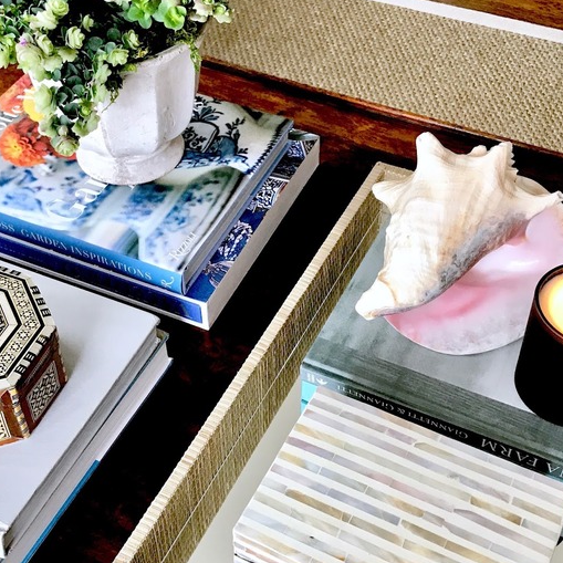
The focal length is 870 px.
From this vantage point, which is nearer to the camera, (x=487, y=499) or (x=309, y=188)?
(x=487, y=499)

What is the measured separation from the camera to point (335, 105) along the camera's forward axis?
0.87 meters

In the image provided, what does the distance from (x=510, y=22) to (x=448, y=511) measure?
89 cm

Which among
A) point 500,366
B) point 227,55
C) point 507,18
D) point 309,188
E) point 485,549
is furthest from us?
point 507,18

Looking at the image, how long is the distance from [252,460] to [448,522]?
0.54ft

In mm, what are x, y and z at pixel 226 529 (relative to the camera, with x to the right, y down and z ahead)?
(-36, 163, 570)

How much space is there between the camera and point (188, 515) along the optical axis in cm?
54

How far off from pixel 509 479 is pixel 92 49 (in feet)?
1.21

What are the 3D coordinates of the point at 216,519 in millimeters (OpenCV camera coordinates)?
(-43, 156, 571)

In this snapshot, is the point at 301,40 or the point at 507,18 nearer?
the point at 301,40

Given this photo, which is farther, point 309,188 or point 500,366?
point 309,188

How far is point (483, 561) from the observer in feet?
1.53

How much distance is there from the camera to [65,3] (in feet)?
1.74

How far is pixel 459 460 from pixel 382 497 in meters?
0.05

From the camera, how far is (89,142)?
2.20 feet

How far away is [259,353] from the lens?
1.93 ft

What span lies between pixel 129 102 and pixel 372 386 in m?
0.27

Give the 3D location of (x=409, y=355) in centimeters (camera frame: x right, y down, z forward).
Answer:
(8, 5, 57)

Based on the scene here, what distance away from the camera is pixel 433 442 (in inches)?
20.4

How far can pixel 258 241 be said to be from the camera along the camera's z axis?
2.34ft

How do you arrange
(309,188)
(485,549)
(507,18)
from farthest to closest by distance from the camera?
(507,18) → (309,188) → (485,549)

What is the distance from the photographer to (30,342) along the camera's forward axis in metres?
0.51

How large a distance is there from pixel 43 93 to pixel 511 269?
0.33 metres
